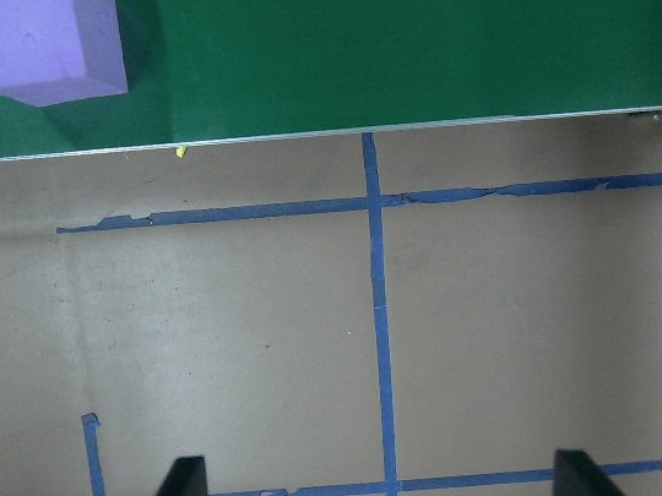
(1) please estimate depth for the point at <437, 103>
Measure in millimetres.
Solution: 364
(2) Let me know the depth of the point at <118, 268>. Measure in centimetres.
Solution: 45.3
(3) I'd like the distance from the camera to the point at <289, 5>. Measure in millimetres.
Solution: 358
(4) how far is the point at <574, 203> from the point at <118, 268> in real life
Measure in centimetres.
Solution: 36.5
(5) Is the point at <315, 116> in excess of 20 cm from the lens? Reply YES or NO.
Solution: YES
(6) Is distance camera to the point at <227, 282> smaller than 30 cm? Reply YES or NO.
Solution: NO
